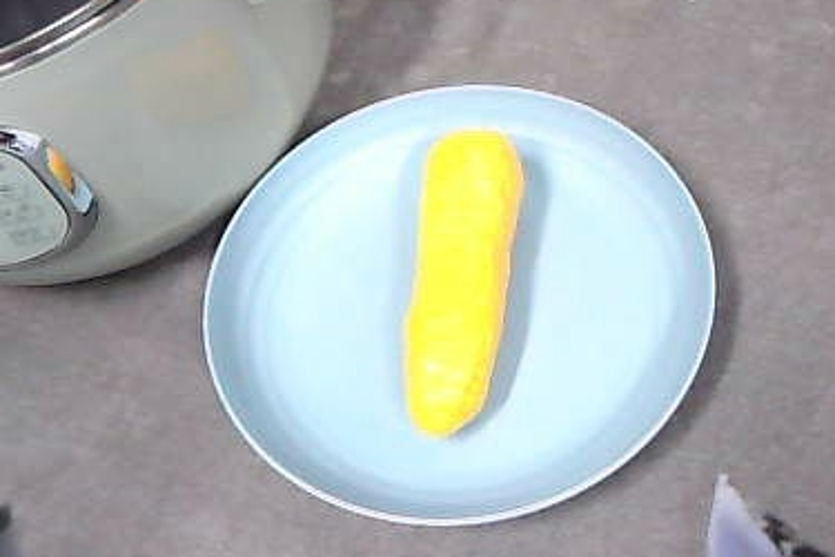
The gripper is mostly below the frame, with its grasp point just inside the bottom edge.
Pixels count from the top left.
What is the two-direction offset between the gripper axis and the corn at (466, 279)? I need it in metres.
right 0.035 m, down 0.043 m
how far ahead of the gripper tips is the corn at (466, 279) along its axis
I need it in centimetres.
approx. 24.2 cm
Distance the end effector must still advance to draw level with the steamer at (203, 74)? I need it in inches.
approx. 10.7 in
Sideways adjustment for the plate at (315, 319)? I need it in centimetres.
left 2.4 cm
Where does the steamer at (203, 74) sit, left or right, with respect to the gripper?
left
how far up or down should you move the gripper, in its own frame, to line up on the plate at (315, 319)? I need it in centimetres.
down 7.1 cm
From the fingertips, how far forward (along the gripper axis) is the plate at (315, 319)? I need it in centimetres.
approx. 27.5 cm
